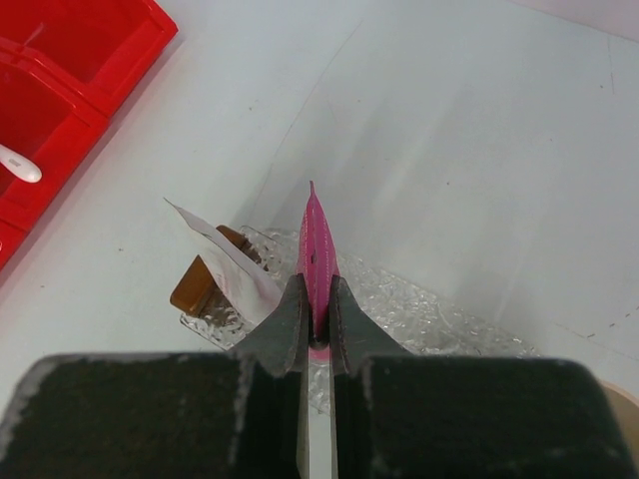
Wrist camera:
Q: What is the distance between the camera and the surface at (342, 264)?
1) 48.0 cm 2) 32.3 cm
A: 2
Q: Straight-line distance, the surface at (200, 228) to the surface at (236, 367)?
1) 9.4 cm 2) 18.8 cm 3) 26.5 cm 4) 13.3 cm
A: 4
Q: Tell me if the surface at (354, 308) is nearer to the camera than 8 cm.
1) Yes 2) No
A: 2
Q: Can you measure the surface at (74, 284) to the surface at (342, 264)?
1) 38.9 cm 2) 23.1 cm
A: 2
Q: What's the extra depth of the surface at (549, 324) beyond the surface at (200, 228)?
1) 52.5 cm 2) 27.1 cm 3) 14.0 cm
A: 3
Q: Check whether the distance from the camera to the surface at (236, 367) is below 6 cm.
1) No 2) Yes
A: 2
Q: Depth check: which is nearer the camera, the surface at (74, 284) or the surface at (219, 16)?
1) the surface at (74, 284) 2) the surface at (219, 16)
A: 1
